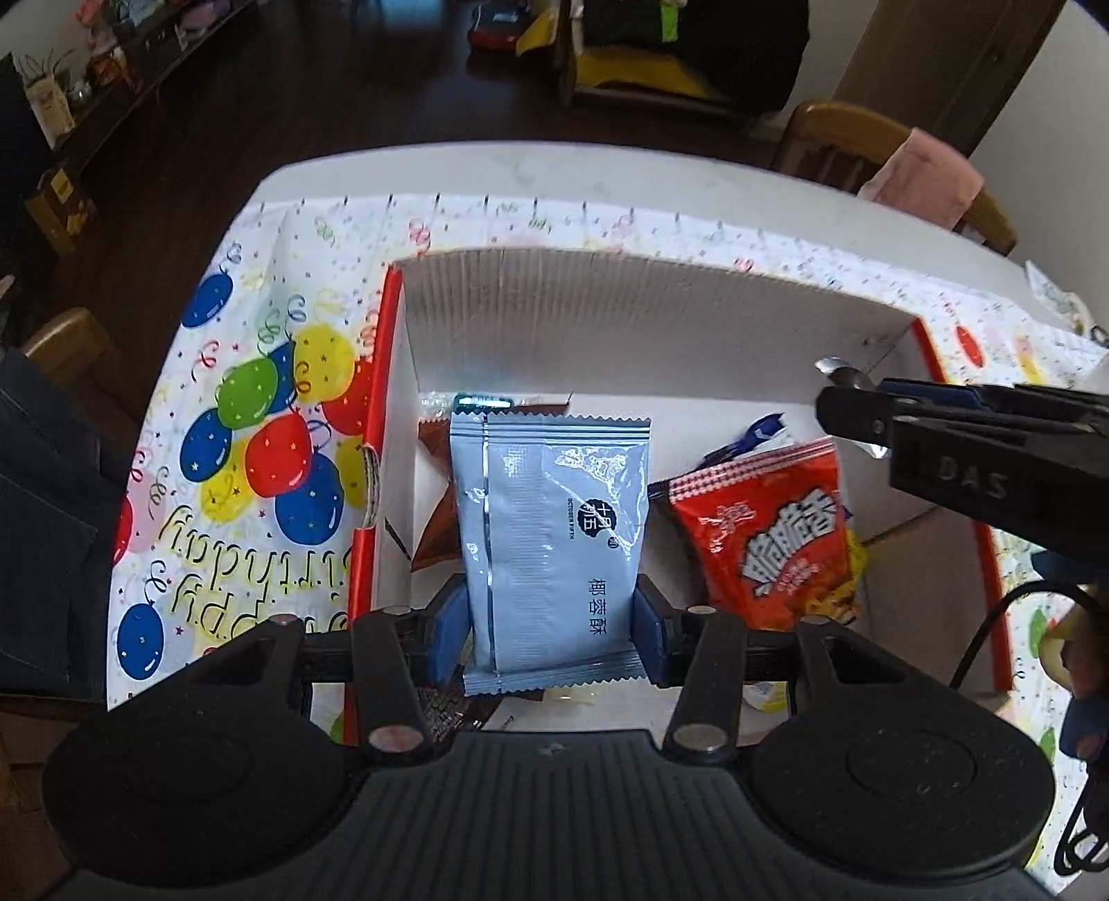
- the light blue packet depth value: 144 millimeters
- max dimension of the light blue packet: 79 millimeters
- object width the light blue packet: 50 millimeters
